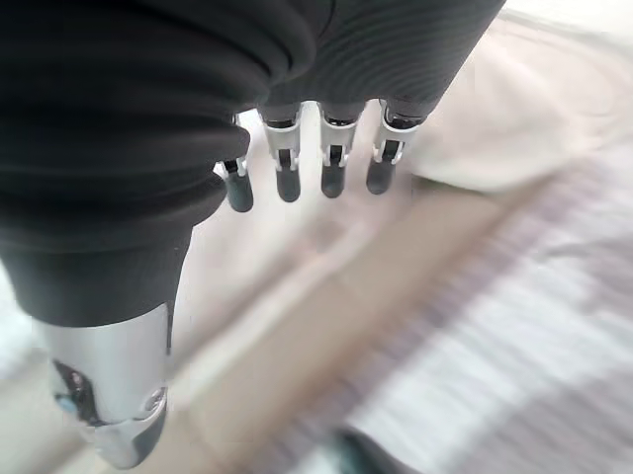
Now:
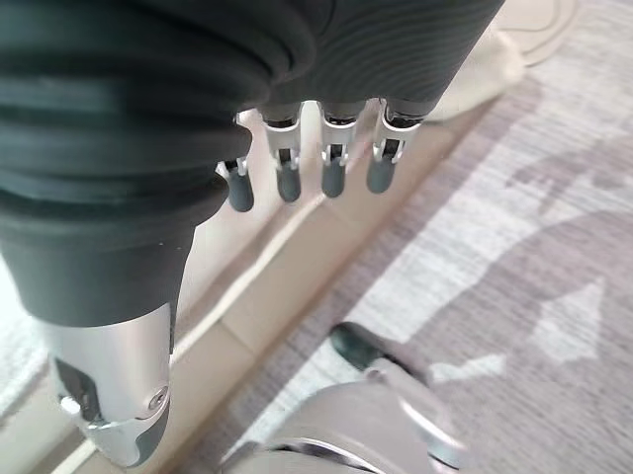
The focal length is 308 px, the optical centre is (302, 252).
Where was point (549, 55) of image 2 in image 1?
[619, 142]
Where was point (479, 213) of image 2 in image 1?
[537, 310]
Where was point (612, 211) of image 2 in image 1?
out of view
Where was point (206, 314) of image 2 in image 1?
hidden
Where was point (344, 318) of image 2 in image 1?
[353, 421]
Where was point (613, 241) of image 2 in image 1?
out of view
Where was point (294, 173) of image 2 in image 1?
on the gripper
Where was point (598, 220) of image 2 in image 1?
out of view
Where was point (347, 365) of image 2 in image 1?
out of view
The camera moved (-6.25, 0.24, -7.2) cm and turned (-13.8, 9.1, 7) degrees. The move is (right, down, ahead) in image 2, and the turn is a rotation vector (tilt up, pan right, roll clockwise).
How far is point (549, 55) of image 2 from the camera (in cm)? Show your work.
In image 1: (619, 142)
Lens distortion: small
Corrected for the turn = (619, 142) rotated by (13.8, -9.1, -7) degrees = (545, 35)
Disparity in y = 35 − 55 = -20 px
Pixels from centre = 35 − 252 = -217 px
Depth = (focal length × move down − pixels from centre × move ahead) / disparity = (308 × 0.24 − (-217) × (-7.2)) / (-20) = (73.92 − 1562.4) / (-20) = -1488.48 / (-20) = 74.4 cm
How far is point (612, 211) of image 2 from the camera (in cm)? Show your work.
In image 1: out of view, so can't triangulate
Depth ≈ 63.4 cm
